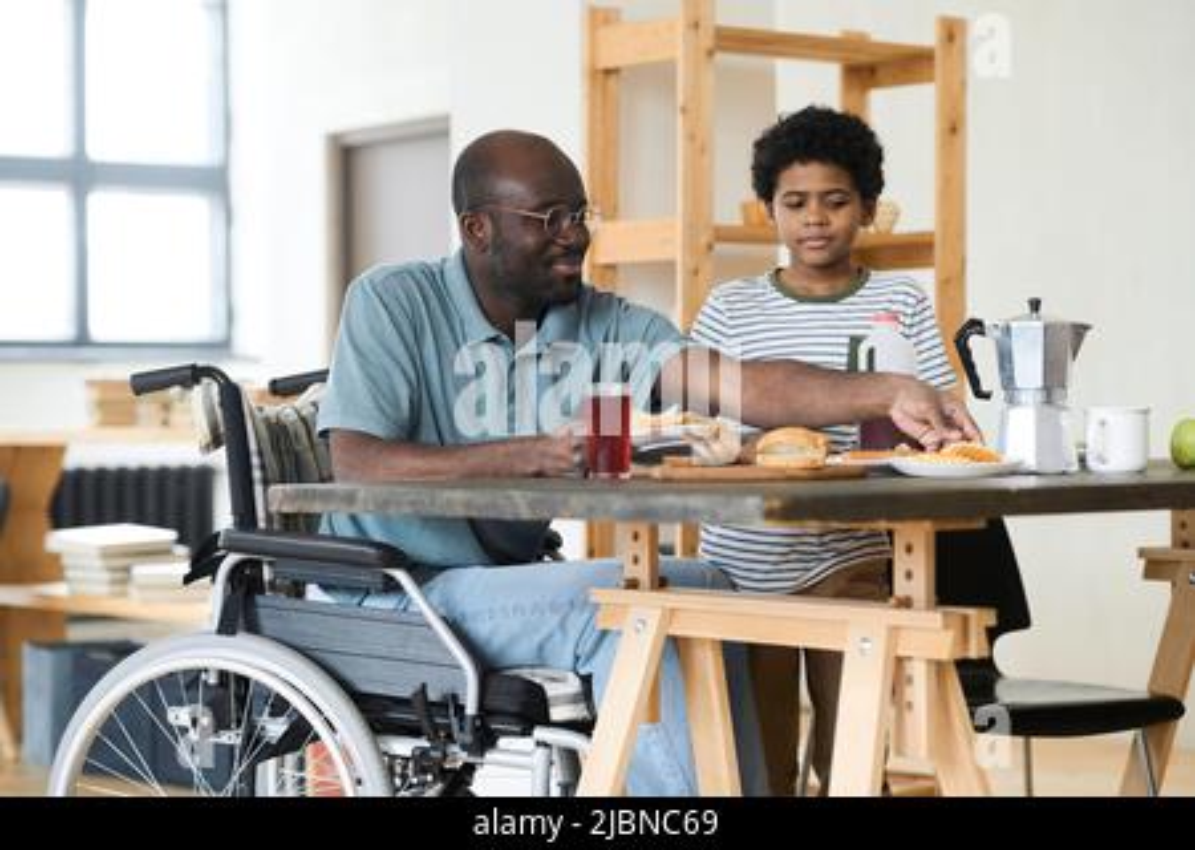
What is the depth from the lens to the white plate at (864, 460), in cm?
429.9
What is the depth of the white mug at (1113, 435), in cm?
452.0
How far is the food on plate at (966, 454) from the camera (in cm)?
414.9
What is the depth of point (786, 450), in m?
4.03
